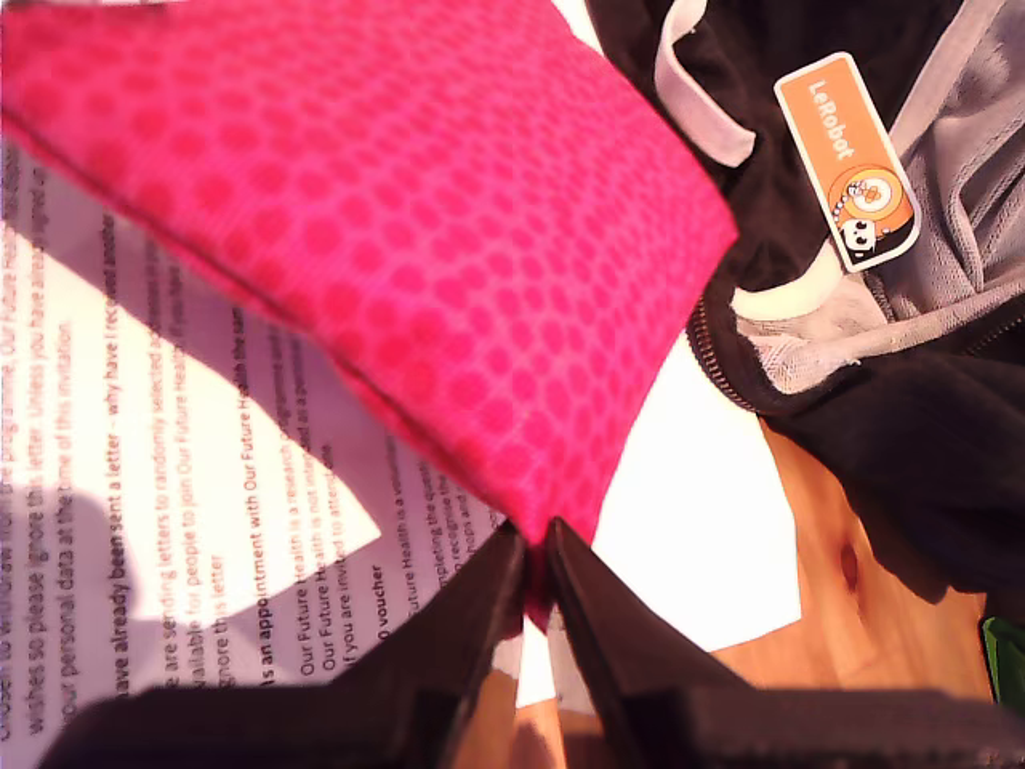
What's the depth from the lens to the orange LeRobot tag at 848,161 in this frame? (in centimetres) 33.0
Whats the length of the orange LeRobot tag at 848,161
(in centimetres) 9.9
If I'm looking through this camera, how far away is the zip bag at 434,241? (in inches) 5.0
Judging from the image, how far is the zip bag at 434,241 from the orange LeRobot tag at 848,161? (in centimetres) 27.1
